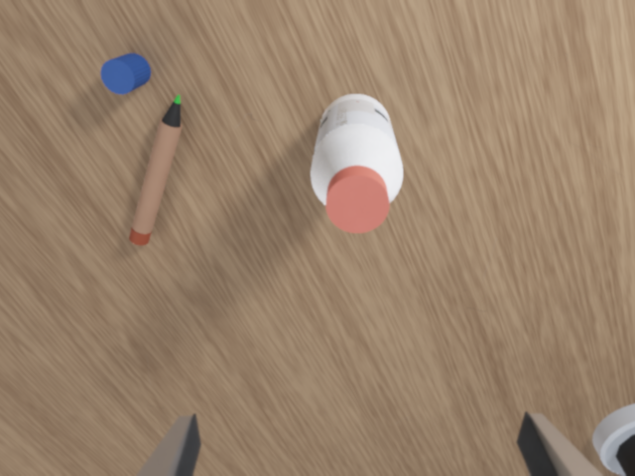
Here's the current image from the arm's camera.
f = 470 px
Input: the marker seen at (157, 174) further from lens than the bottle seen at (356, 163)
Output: Yes.
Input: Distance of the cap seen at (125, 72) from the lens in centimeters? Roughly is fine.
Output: The depth is 29cm.
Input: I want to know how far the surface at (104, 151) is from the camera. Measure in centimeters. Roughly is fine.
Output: Looks like 34cm.
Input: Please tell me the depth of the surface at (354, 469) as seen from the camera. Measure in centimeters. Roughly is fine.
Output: That's 51cm.
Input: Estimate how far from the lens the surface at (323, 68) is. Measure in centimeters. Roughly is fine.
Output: The depth is 31cm.
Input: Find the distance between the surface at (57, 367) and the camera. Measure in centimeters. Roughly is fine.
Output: That's 46cm.
